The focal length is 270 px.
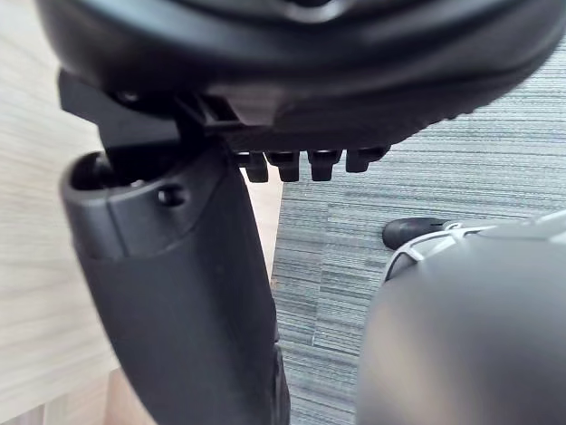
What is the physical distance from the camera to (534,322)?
0.343ft

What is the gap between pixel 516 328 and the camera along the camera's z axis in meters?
0.105

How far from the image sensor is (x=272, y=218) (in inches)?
23.47

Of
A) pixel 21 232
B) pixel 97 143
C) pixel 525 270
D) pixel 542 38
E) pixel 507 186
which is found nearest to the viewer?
pixel 542 38

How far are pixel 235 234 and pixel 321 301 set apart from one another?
0.565 m

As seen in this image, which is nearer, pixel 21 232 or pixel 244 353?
pixel 244 353

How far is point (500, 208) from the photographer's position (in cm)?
50.6

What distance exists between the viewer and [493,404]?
8.9 centimetres

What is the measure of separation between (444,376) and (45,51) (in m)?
0.252

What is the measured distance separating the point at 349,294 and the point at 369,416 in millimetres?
473

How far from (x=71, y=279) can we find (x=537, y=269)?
248 millimetres

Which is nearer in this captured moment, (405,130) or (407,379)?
(405,130)

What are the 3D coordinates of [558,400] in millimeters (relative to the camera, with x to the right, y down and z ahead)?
(87, 59, 80)

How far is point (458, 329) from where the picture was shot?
11.1 cm

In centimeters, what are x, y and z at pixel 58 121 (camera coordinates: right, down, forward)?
(-13.1, -5.3, 16.3)

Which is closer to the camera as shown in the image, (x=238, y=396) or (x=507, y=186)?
(x=238, y=396)

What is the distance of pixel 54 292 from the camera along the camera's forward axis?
0.173 m

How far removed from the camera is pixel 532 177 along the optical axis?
0.495m

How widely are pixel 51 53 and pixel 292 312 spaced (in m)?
0.573

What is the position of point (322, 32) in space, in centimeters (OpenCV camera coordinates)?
(0.6, -2.8, 4.3)

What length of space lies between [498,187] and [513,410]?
55.3 cm

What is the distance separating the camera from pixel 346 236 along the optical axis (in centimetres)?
58.7

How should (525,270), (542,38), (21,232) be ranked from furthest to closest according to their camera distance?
(21,232) → (525,270) → (542,38)
